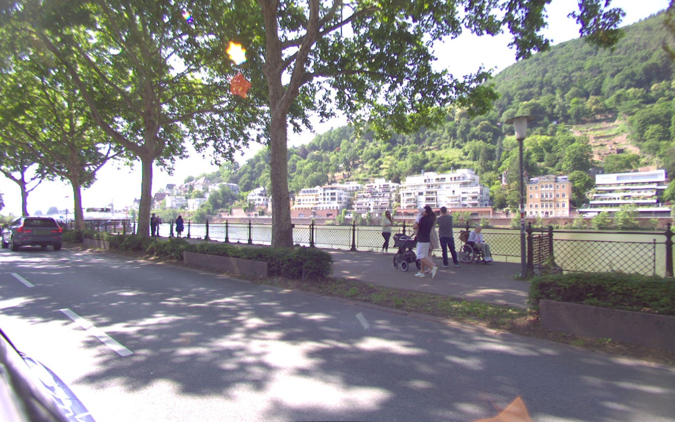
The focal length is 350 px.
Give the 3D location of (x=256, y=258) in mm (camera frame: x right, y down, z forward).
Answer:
(-2012, 1248, 9243)

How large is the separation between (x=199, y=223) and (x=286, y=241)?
14670mm

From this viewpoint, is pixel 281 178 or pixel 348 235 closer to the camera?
pixel 281 178

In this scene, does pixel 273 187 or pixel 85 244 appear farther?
pixel 85 244

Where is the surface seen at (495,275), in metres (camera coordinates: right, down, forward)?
(4.03, 1.58, 8.68)

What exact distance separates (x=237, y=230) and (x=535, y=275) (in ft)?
50.3

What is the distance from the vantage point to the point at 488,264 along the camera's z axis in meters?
10.5

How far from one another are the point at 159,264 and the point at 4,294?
16.0 ft

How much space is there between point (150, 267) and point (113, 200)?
7086 cm

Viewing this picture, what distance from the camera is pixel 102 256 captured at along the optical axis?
14704 mm

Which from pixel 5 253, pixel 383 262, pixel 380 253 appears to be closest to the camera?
pixel 383 262

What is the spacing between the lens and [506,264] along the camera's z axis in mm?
10334

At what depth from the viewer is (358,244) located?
15.2 meters

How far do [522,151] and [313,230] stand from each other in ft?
34.6

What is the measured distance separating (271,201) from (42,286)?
6.18 m

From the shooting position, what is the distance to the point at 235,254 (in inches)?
382

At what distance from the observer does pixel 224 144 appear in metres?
27.9

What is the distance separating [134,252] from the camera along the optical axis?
14.8m

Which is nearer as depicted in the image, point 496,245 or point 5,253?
point 496,245

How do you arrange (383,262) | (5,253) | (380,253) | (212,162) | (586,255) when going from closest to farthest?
(586,255), (383,262), (380,253), (5,253), (212,162)

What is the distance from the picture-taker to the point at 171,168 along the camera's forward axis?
3541 centimetres

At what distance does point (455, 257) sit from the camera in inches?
402

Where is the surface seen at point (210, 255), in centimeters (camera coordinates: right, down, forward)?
(-368, 133, 1060)
